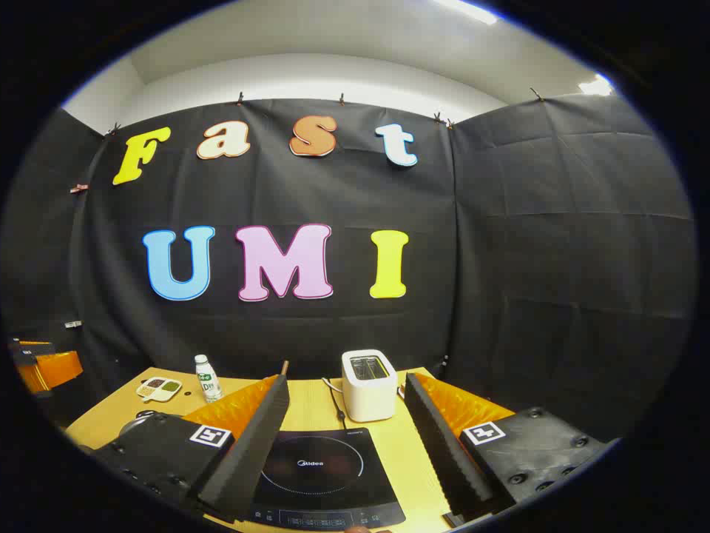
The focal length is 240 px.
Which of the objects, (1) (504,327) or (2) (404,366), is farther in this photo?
(2) (404,366)

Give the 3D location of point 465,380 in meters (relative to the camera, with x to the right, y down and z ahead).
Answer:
(0.553, 0.631, 0.949)

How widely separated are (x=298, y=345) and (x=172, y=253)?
683 millimetres

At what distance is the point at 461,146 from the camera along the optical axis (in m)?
1.073

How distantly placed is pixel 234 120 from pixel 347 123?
55.6 cm

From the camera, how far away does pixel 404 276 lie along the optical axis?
1016 millimetres

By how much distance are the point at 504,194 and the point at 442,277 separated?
1.777 feet

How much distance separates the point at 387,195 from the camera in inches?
39.69

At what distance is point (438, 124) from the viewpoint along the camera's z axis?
1.136 meters

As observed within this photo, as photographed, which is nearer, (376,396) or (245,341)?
(376,396)

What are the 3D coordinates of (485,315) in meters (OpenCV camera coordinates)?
(0.587, 0.245, 0.926)

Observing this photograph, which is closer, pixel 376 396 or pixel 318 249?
pixel 376 396

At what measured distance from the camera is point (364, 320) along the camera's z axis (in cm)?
96.7

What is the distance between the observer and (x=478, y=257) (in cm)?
99.0

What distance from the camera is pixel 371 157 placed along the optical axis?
0.994 meters

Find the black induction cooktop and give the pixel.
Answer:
[315,466]

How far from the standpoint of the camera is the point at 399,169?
3.382 feet

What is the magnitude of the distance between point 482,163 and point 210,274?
1376 millimetres
